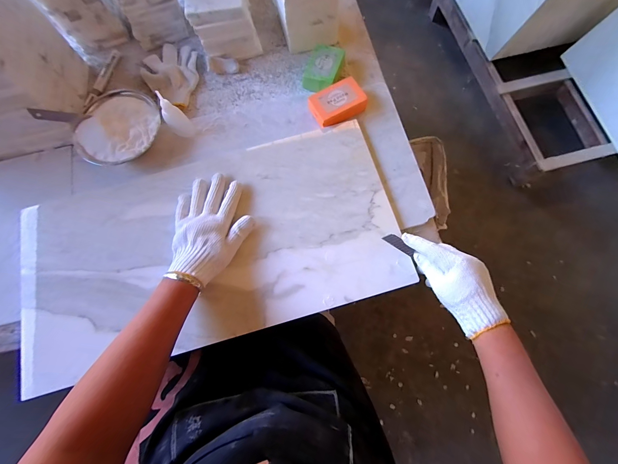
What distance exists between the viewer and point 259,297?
430 millimetres

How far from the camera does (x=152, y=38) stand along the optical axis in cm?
57.8

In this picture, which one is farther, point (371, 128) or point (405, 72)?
point (405, 72)

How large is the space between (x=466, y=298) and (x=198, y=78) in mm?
624

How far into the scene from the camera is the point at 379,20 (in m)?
1.765

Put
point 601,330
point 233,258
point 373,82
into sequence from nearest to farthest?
point 233,258, point 373,82, point 601,330

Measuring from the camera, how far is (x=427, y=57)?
1.679 metres

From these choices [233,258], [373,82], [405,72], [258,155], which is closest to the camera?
[233,258]

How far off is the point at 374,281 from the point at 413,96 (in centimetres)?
148.0

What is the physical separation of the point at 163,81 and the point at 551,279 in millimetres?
1613

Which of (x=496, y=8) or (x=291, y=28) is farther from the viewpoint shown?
(x=496, y=8)

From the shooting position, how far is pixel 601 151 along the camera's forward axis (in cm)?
122.6

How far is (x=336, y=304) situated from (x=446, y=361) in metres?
1.019

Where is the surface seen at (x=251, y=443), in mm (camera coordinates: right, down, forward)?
(-77, 280, 365)

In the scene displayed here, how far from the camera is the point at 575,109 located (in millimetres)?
1326

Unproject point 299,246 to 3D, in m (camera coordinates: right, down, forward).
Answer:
(-0.015, 0.023, 0.449)

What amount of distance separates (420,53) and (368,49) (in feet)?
4.704

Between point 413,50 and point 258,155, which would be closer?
point 258,155

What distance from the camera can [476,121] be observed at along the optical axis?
4.662 ft

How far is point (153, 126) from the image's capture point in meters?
0.487

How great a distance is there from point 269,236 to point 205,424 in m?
0.320

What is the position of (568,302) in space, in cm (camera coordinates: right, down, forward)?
(112.2, 30.7, 119.1)

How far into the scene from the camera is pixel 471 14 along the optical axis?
55.38 inches
